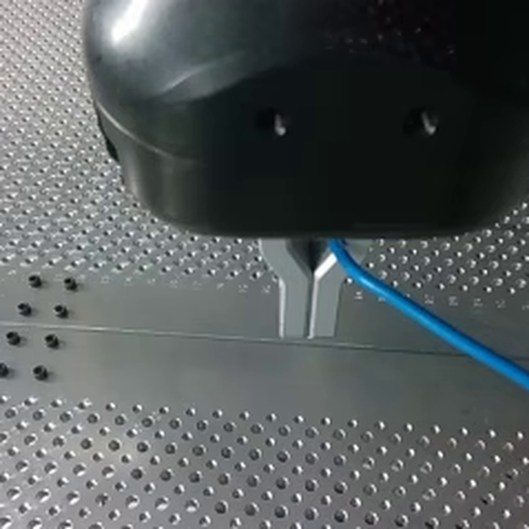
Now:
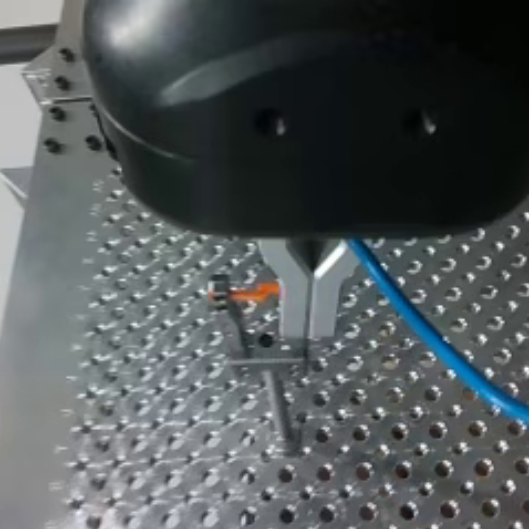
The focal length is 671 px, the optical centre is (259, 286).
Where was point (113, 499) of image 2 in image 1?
out of view
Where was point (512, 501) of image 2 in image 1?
out of view
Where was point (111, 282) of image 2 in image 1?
out of view
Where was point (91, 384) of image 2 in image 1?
out of view
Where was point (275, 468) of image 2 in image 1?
out of view
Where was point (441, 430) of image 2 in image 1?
out of view
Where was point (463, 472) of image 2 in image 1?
out of view
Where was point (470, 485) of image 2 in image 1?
out of view
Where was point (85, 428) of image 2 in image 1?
out of view
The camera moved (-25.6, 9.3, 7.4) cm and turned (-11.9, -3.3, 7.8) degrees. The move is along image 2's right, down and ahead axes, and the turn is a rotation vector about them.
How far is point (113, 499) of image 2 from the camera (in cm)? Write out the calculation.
Same point in image 1: out of view, so can't triangulate
Depth ≈ 35.5 cm
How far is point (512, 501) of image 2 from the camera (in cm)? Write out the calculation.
Same point in image 1: out of view, so can't triangulate
Depth ≈ 33.3 cm
